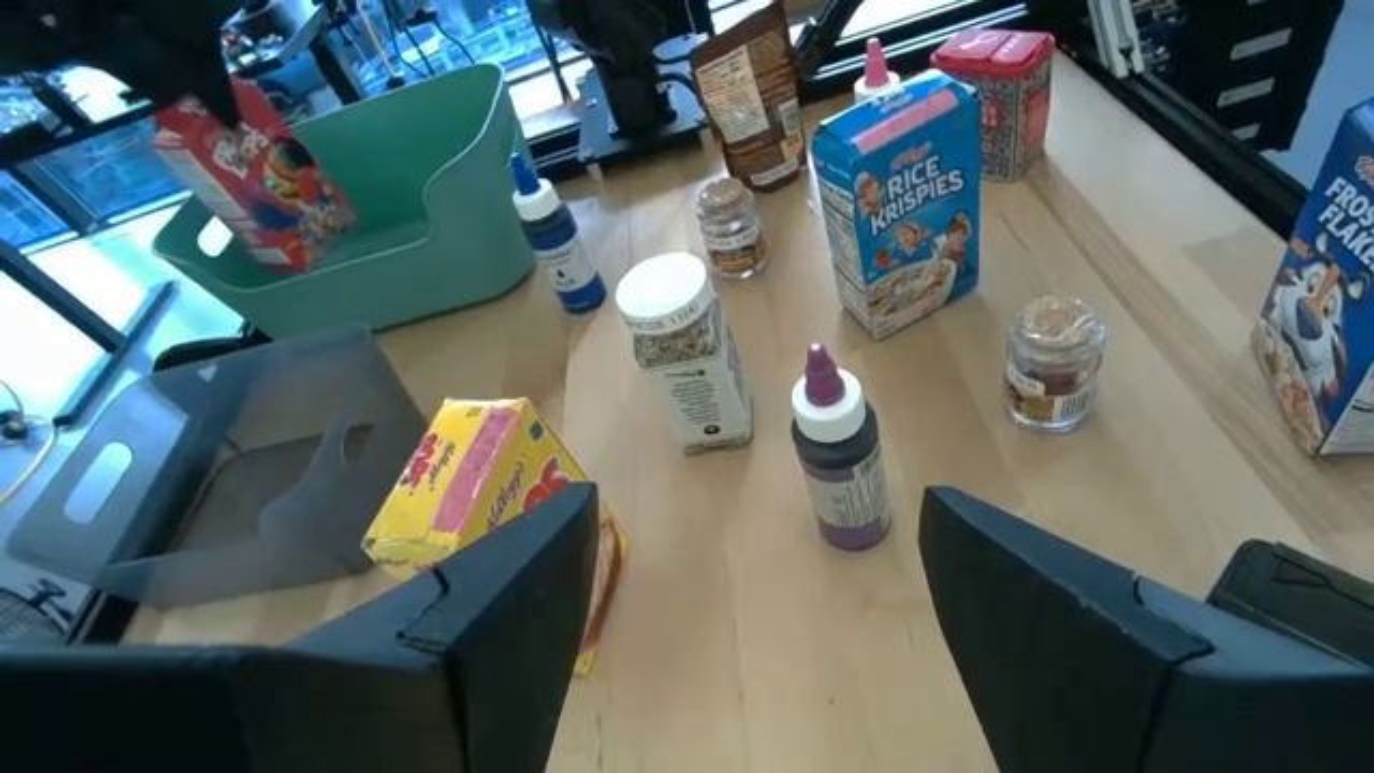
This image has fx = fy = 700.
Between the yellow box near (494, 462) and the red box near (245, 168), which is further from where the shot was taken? the red box
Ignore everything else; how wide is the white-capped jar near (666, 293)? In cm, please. approximately 4.5 cm
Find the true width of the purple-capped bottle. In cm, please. approximately 3.2 cm
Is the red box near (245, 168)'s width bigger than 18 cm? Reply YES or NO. NO
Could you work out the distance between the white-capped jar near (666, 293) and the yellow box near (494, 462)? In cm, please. approximately 11.4 cm
